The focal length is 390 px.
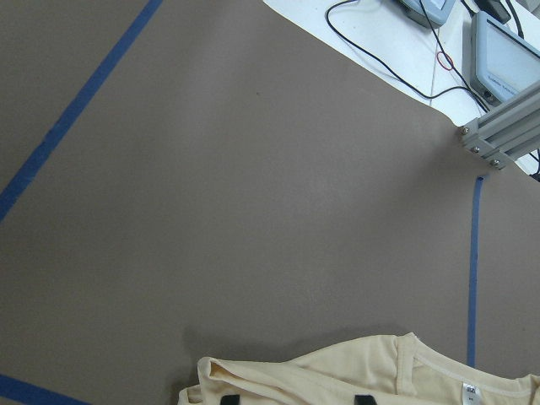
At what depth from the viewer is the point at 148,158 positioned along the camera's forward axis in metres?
0.302

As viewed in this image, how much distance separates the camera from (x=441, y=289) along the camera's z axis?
0.379m

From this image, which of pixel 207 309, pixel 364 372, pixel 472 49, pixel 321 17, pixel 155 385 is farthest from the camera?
pixel 472 49

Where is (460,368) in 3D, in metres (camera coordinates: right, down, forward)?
(0.170, 0.146, 0.350)

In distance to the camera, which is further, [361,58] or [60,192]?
[361,58]

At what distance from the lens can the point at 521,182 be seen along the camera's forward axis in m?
0.503

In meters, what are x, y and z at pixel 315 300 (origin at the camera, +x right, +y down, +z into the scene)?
(0.037, 0.078, 0.318)

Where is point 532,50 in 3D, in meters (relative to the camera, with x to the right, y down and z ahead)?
(0.560, -0.330, 0.832)

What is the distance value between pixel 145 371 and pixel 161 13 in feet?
0.994

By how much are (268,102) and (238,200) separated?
0.110 meters

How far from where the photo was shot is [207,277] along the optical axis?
0.944ft

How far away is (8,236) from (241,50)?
0.259 m

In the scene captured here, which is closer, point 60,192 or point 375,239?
point 60,192

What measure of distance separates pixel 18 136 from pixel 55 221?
66 millimetres

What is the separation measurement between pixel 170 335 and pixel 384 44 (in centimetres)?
60.6

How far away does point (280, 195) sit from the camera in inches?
13.41

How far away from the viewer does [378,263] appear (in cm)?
35.8

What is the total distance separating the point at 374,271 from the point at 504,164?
0.252 meters

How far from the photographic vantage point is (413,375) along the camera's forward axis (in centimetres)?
32.9

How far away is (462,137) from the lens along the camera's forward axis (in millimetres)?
473

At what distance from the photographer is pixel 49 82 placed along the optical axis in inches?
11.45

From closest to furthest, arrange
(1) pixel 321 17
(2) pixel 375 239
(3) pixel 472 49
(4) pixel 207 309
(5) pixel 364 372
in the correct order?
(4) pixel 207 309
(5) pixel 364 372
(2) pixel 375 239
(1) pixel 321 17
(3) pixel 472 49

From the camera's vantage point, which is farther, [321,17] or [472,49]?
[472,49]
